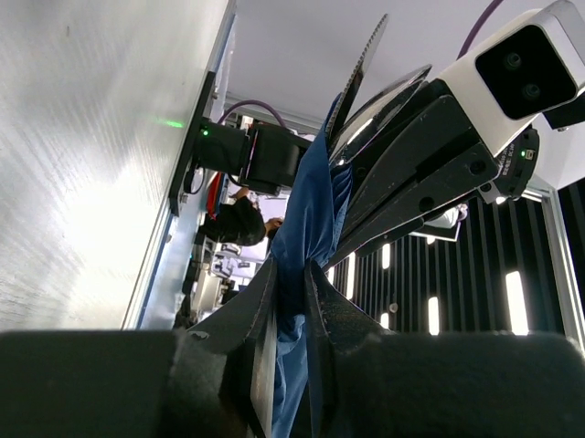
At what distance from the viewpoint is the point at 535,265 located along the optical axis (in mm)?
2612

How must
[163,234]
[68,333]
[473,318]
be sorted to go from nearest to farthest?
[68,333]
[163,234]
[473,318]

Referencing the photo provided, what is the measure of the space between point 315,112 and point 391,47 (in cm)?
23.5

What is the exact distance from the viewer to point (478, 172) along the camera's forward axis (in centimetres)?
19.5

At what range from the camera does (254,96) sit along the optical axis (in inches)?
32.40

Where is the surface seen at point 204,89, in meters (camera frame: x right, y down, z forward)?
(-0.119, -0.179, 0.475)

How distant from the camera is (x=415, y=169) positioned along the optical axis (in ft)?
0.643

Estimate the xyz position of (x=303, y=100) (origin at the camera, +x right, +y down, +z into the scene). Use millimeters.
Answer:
(24, -284, 821)

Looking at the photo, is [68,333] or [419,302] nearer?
[68,333]

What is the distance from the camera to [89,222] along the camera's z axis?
0.191 m

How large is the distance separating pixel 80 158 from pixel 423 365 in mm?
177

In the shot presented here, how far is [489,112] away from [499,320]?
3.074 meters

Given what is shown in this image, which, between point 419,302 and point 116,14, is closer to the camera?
point 116,14

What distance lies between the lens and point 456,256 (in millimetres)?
3178

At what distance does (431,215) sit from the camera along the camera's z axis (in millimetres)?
225

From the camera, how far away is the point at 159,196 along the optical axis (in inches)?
14.32

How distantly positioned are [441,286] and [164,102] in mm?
3311

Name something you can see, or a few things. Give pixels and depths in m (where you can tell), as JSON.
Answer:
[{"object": "napkin", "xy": [306, 214], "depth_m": 0.141}, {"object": "knife", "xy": [361, 78]}]
